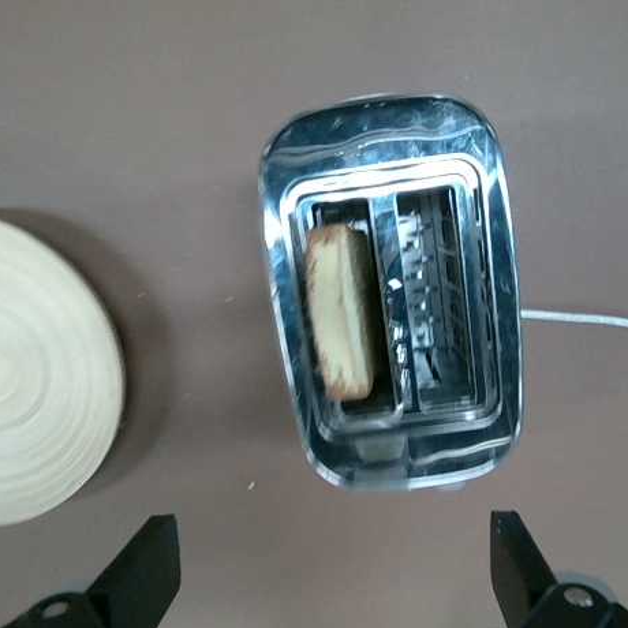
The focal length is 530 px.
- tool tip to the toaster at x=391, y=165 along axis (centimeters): 16
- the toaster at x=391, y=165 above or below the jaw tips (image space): above
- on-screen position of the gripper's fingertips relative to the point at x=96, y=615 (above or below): above
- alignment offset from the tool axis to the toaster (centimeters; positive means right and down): 2, -14
